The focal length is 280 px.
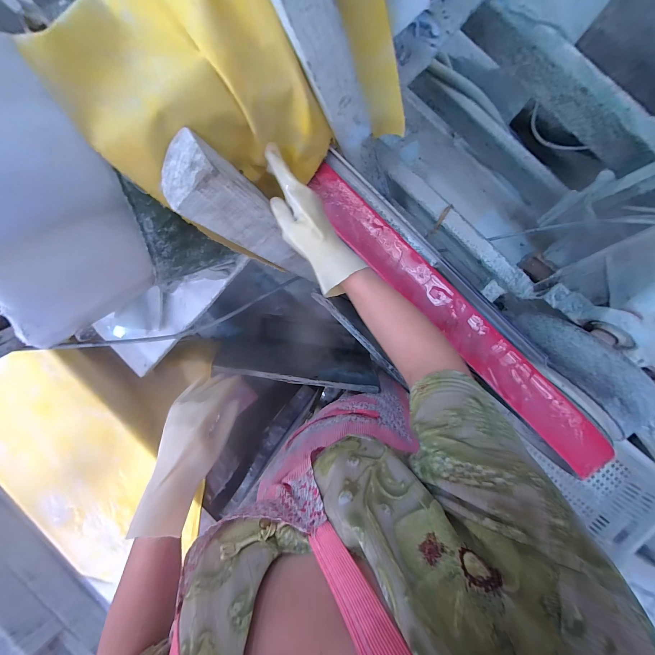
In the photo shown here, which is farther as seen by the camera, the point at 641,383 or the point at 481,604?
the point at 641,383

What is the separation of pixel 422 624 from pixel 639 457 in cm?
122.9

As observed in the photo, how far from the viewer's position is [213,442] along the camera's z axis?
0.349 meters

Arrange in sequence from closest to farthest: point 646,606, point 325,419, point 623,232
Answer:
point 325,419 → point 623,232 → point 646,606

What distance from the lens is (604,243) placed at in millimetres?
646

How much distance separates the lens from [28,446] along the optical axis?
570 millimetres

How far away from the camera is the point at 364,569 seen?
17.7 centimetres

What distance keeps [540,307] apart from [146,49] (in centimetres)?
81.7

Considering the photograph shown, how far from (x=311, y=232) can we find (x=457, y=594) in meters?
0.337

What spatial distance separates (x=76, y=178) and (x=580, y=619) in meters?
0.469

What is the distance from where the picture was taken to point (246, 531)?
0.242 meters

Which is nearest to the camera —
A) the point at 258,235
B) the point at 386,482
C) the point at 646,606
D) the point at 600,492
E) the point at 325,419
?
the point at 386,482

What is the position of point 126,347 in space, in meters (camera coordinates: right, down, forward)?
(-0.415, 0.041, 0.569)

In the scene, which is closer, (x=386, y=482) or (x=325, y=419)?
(x=386, y=482)

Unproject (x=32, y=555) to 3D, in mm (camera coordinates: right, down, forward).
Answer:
(-1113, 861, 1041)

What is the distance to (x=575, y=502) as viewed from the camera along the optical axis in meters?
0.998

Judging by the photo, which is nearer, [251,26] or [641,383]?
[251,26]

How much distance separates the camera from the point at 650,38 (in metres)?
0.671

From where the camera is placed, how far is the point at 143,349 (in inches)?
22.69

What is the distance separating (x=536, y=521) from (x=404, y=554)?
0.265ft

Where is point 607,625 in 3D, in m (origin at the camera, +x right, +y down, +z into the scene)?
(0.123, 0.131, 0.121)

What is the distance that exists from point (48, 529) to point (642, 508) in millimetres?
1699

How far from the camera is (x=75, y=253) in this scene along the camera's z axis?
278 millimetres
